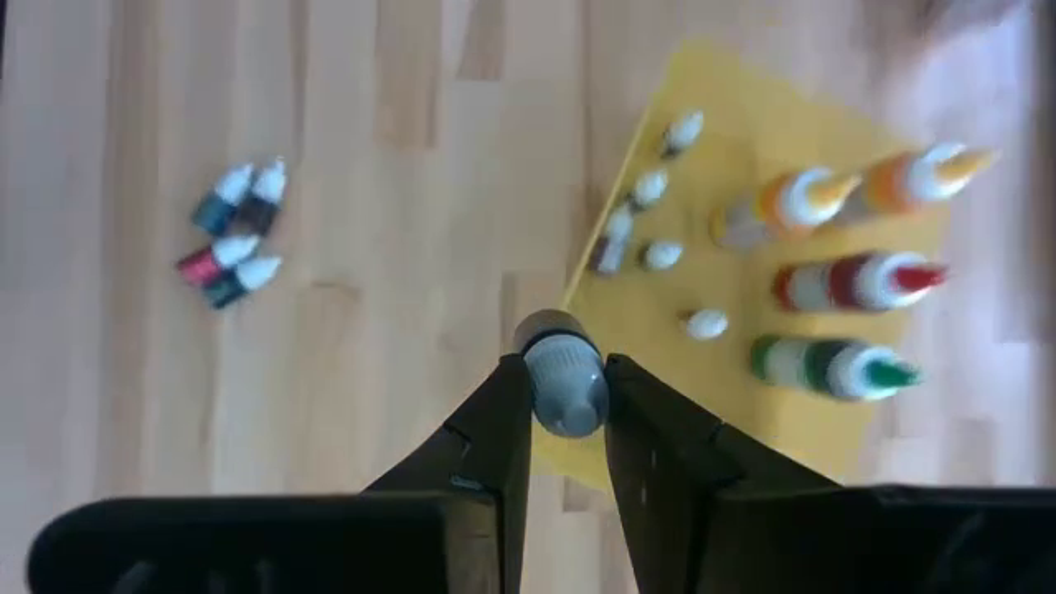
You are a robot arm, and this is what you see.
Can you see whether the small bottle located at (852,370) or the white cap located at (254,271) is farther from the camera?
white cap

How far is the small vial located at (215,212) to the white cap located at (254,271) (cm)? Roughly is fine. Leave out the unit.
4

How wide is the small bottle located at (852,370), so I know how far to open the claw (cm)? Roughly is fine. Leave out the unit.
3

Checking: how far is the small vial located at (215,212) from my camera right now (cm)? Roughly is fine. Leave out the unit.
32

